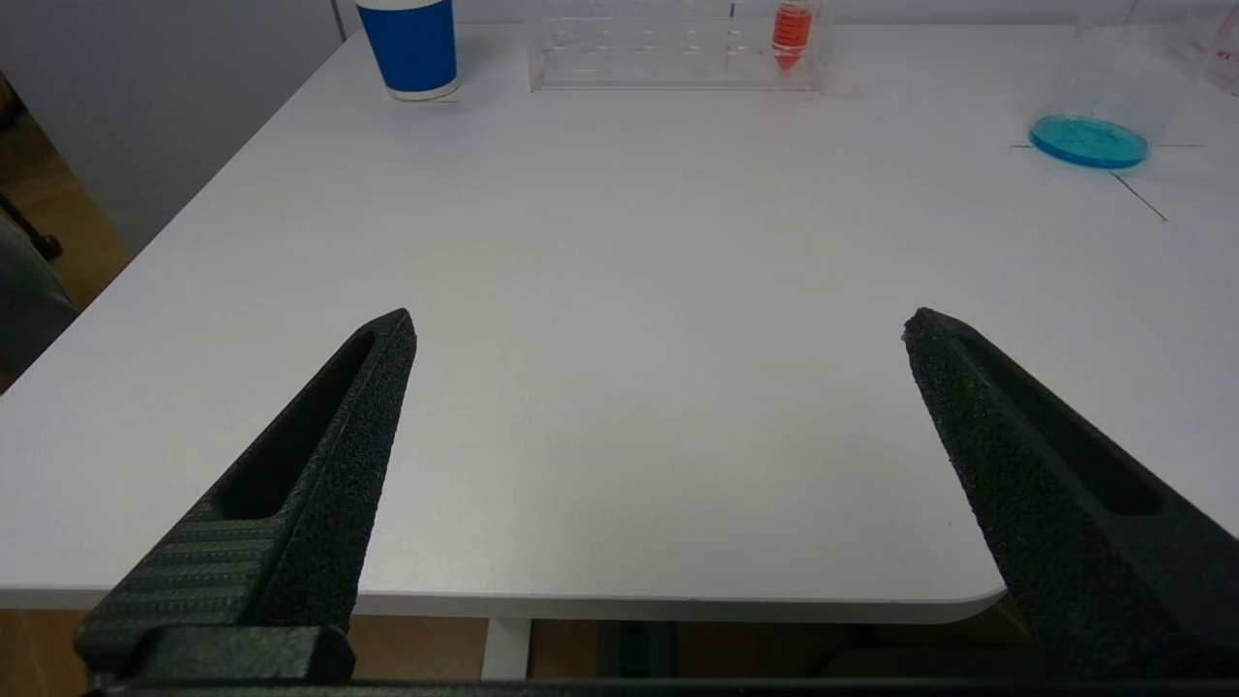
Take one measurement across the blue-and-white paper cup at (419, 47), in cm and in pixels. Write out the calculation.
True size ~ 6.1 cm
Edge pixels: (374, 51), (454, 44)
Size in pixels = sqrt((454 - 374)**2 + (51 - 44)**2) = 80 px
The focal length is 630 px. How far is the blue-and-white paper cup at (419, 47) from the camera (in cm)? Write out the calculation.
Depth = focal length * true size / size in pixels = 630 * 6.1 / 80 = 48.0 cm
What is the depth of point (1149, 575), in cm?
6.4
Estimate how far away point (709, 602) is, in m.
0.21
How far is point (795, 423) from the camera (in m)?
0.26
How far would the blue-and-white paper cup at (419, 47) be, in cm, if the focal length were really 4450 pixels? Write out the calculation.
Depth = focal length * true size / size in pixels = 4450 * 6.1 / 80 = 339.3 cm
